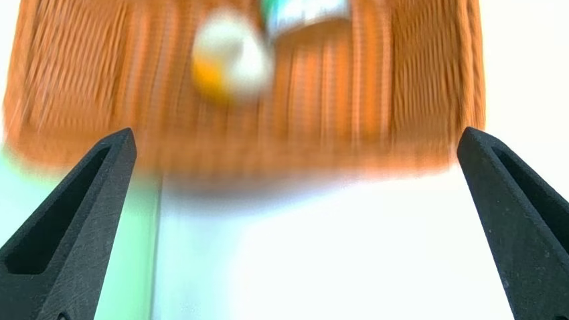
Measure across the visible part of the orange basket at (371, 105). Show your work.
Physical span ≈ 29.0 cm
Opposite edges: (13, 47), (480, 47)
Span in pixels = 480 - 13 = 467 px
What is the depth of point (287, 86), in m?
0.34
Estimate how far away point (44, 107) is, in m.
0.29
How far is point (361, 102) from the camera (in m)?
0.33
